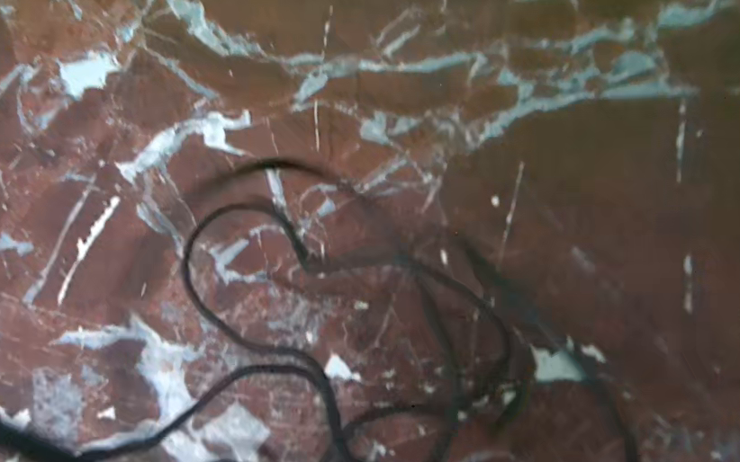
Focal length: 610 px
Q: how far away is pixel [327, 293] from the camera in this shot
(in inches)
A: ~6.2 in
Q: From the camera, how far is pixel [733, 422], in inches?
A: ~5.6 in
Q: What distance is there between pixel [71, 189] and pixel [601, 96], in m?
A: ~0.151 m
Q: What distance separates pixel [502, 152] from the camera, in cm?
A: ~16.2 cm
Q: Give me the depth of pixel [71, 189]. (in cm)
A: ~17.4 cm
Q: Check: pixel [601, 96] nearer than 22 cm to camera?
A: Yes
